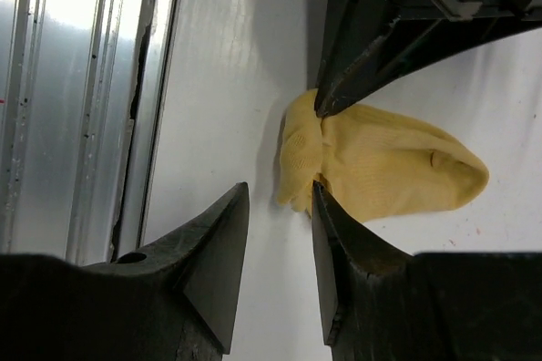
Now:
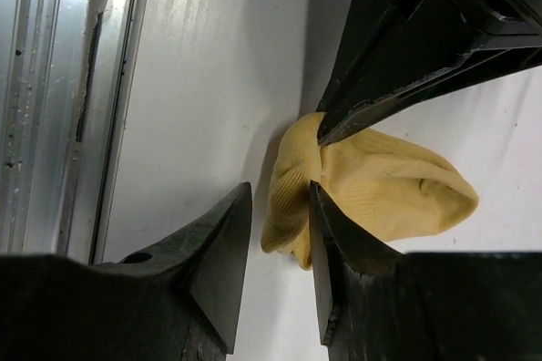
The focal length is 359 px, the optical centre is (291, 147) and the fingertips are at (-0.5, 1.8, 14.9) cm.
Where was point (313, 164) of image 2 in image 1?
[313, 130]
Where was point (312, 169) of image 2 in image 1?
[312, 133]
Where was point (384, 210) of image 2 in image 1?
[395, 182]
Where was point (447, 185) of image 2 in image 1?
[455, 158]
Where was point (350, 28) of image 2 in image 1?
[328, 20]
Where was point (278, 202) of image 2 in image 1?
[287, 161]
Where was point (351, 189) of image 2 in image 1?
[357, 160]
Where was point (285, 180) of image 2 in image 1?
[290, 143]
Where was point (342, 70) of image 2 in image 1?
[326, 52]
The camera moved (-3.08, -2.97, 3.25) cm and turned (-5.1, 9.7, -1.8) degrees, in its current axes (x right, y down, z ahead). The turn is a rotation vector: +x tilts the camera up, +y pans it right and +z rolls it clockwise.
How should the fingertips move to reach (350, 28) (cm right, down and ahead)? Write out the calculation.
Match in image 1: (328, 20)
Lens distortion: small
Without the rotation = (328, 20) rotated by (5.1, -9.7, 1.8) degrees = (272, -16)
Disparity in x = 272 - 350 = -78 px
Pixels from centre = 272 - 291 = -19 px
Depth = (focal length × move right - pixels from centre × move ahead) / disparity = (359 × (-3.08) - (-19) × 3.25) / (-78) = (-1105.72 - (-61.75)) / (-78) = -1043.97 / (-78) = 13.4 cm
Right of the camera = (x - centre x) × depth / focal length = (350 - 291) × 13.4 / 359 = 2.2 cm
Down from the camera = (y - centre y) × depth / focal length = (28 - 147) × 13.4 / 359 = -4.4 cm
Offset = (right, down, depth) - fingertips = (2.2, -4.4, 13.4) - (-0.5, 1.8, 14.9) = (2.7, -6.2, -1.5) cm
Is that point where the fingertips would close? no
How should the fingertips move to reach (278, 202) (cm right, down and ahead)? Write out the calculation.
Match in image 1: (287, 161)
Lens distortion: small
Without the rotation = (287, 161) rotated by (5.1, -9.7, 1.8) degrees = (226, 128)
Disparity in y = 128 - 202 = -74 px
Pixels from centre = 128 - 147 = -19 px
Depth = (focal length × move down - pixels from centre × move ahead) / disparity = (359 × (-2.97) - (-19) × 3.25) / (-74) = (-1066.23 - (-61.75)) / (-74) = -1004.48 / (-74) = 13.6 cm
Right of the camera = (x - centre x) × depth / focal length = (278 - 291) × 13.6 / 359 = -0.5 cm
Down from the camera = (y - centre y) × depth / focal length = (202 - 147) × 13.6 / 359 = 2.1 cm
Offset = (right, down, depth) - fingertips = (-0.5, 2.1, 13.6) - (-0.5, 1.8, 14.9) = (0.0, 0.3, -1.3) cm
Is that point where the fingertips would close? yes
